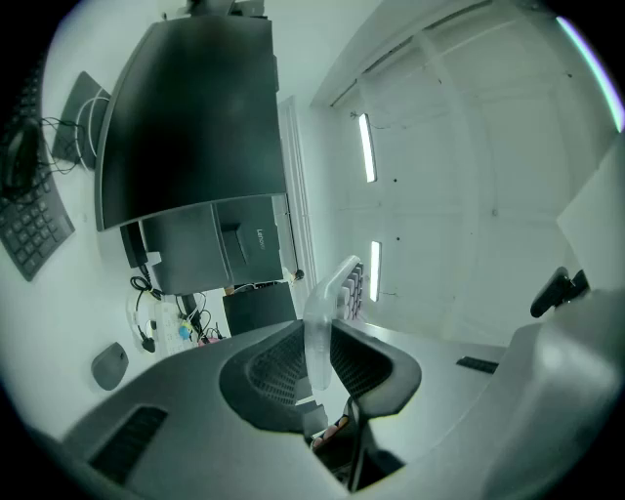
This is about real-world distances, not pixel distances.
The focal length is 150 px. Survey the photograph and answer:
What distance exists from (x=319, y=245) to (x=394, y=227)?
5.563 ft

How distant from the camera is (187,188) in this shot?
0.160 meters

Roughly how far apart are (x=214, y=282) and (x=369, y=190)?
10.772ft

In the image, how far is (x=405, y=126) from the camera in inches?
70.72

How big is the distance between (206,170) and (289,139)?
11.428ft

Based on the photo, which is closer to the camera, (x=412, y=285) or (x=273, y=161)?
(x=273, y=161)

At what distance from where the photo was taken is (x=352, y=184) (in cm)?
337.2

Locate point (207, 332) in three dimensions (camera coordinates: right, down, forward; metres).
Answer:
(-0.490, 0.392, 0.540)

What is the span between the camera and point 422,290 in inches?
88.48

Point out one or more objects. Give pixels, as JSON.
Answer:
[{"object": "calculator", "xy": [330, 302]}]

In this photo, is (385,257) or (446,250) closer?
(446,250)

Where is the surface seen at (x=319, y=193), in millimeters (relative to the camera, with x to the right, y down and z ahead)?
(143, -1248, 3278)

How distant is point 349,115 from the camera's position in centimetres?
274.4

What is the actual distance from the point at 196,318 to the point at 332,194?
3.431 meters

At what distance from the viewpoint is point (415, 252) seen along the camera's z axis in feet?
7.536

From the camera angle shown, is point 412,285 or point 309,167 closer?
point 412,285

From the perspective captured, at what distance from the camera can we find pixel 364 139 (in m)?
1.994

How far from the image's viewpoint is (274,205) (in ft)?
11.298
